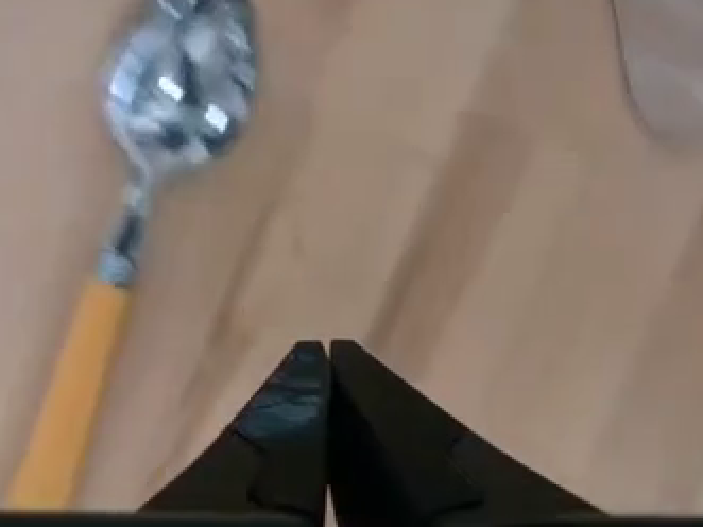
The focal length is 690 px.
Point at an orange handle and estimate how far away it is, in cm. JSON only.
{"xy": [60, 443], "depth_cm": 21.2}
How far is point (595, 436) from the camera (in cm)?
24.0
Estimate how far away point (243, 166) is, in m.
0.213
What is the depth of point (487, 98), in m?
0.222
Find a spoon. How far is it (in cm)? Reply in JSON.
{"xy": [181, 73], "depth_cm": 20.7}
